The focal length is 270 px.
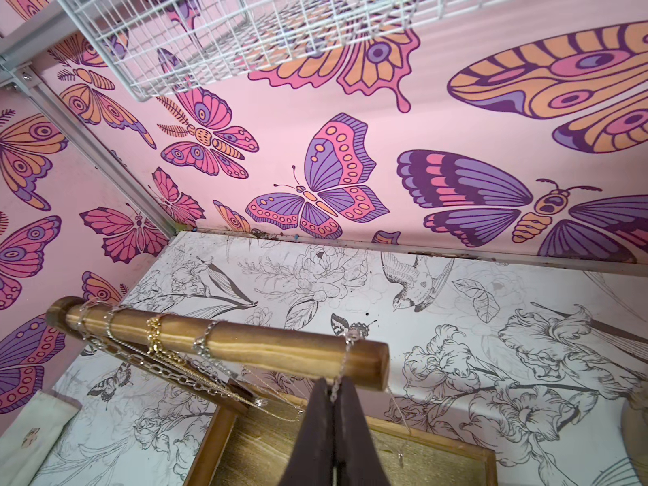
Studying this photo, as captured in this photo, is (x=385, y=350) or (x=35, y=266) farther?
(x=35, y=266)

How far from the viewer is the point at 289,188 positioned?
19.00 inches

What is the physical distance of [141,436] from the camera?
395 millimetres

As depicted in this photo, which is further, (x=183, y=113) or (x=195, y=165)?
(x=195, y=165)

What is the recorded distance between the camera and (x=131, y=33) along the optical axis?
14.65 inches

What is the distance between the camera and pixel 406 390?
31.8cm

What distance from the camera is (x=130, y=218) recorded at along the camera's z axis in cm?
68.0

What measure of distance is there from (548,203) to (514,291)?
0.109 metres

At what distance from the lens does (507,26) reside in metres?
0.227

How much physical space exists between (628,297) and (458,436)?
0.244m

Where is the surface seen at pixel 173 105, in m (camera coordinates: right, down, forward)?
(-0.241, -0.206, 0.443)

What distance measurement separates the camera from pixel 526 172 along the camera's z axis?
1.009ft

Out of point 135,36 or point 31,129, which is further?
point 31,129

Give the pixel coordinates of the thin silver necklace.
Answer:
(345, 357)

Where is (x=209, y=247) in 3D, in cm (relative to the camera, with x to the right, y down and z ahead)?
(-25.4, 0.9, 61.9)

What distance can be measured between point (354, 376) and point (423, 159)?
30.4 cm

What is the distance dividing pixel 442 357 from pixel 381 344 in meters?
0.264

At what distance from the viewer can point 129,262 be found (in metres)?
0.688
